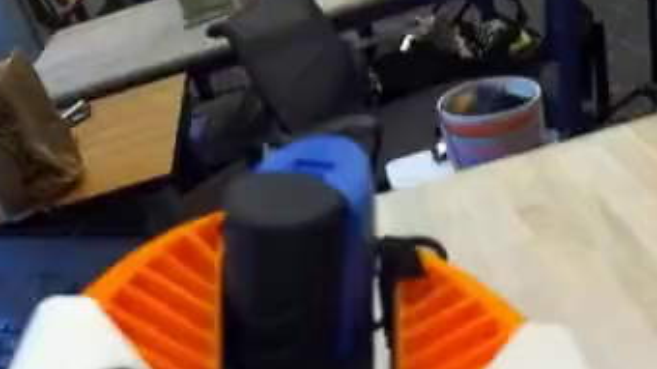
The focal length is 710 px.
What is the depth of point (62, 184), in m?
1.466
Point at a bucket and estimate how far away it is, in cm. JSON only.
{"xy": [495, 134], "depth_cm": 101.3}
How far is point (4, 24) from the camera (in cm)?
296.4
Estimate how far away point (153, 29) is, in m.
2.513
